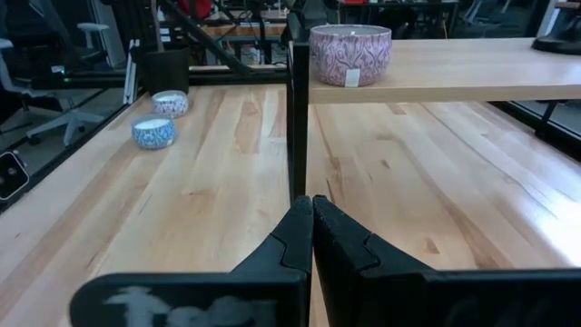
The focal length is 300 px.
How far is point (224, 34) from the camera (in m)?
1.558
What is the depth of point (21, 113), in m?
2.430
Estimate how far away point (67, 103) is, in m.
2.514
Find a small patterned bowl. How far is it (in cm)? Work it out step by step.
Position in the image: (152, 127)
Edges: (132, 132), (175, 132)
Size in the image = 175 − 132 = 43 px
Physical size ≈ 6.0 cm
Distance from the camera = focal length × physical size / size in the image = 300 × 6.0 / 43 = 41.9 cm
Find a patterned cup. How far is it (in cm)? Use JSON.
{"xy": [349, 46], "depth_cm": 19.6}
